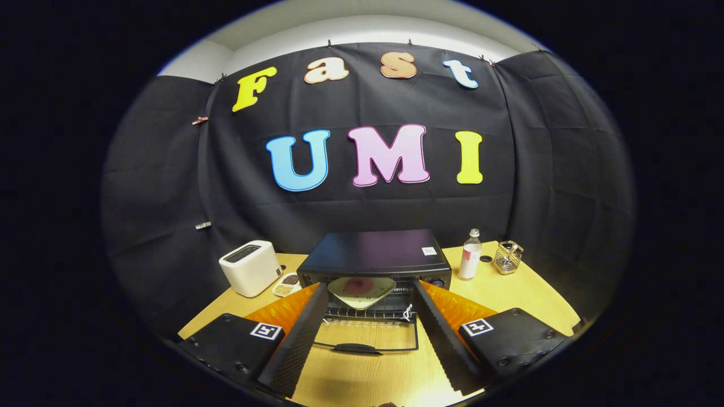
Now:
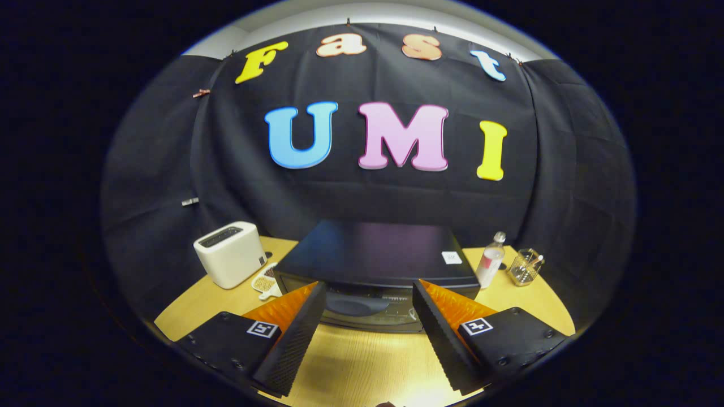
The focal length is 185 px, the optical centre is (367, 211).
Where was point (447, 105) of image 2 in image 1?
[424, 121]
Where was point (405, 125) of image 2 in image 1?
[389, 145]
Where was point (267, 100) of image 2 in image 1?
[266, 129]
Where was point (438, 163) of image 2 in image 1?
[421, 176]
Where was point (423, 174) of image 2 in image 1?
[409, 186]
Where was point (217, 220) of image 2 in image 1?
[231, 242]
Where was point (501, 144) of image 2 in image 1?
[477, 150]
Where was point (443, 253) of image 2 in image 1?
[423, 248]
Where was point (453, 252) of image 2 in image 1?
[431, 247]
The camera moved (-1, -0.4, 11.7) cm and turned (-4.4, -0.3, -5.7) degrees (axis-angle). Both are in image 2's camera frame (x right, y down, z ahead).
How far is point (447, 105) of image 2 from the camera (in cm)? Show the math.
Match in image 1: (424, 121)
Lens distortion: too large to triangulate
Depth by eye: about 60.4 cm
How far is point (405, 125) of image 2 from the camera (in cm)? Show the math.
Match in image 1: (389, 145)
Lens distortion: too large to triangulate
Depth by eye: about 64.8 cm
